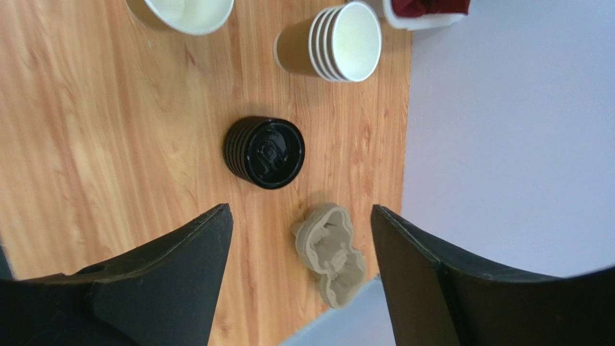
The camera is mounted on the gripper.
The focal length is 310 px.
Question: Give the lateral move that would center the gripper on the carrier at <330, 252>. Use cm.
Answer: Roughly 4.8 centimeters to the right.

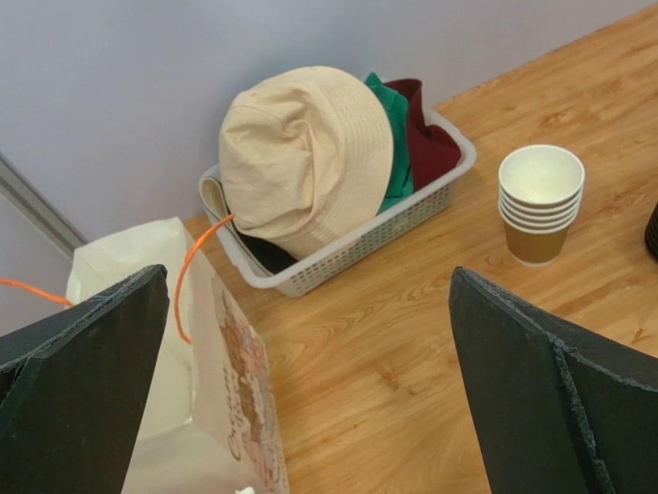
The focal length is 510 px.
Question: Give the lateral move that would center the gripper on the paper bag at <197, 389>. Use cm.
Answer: Roughly 8.3 centimeters to the left.

